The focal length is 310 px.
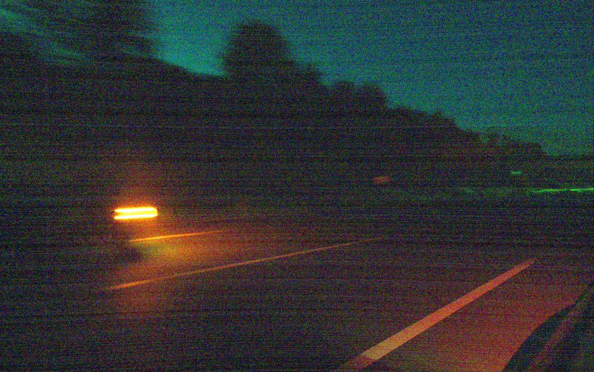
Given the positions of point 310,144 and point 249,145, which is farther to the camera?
point 310,144

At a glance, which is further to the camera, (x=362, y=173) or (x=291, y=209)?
(x=362, y=173)

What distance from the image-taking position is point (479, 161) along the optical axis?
51348 mm

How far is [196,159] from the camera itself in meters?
20.4

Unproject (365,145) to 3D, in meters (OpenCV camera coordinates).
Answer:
(7.84, -3.82, 33.17)

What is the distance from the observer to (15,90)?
1604 centimetres

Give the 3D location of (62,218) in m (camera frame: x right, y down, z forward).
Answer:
(-4.13, 0.62, 5.51)

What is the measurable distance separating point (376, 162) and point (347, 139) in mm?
5515

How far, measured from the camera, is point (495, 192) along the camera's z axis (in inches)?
1495

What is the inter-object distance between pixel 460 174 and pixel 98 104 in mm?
43072

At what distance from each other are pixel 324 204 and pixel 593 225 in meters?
11.8

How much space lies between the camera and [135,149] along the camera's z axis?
18665 mm

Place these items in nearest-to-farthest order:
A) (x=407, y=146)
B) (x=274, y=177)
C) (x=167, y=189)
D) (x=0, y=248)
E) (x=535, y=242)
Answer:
1. (x=0, y=248)
2. (x=535, y=242)
3. (x=167, y=189)
4. (x=274, y=177)
5. (x=407, y=146)

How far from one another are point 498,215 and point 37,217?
1713cm

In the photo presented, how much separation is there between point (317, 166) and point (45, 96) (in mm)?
18775

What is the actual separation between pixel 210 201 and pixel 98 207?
31.4 feet

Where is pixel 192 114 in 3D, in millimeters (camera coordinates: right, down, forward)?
(-7352, -4761, 22461)

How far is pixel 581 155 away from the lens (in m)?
59.6

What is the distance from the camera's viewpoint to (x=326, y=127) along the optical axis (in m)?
32.9

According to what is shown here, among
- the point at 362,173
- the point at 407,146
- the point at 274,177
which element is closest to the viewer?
the point at 274,177

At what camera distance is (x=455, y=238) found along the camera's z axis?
8499mm

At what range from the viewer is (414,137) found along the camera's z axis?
1578 inches

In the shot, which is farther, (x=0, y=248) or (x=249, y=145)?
(x=249, y=145)
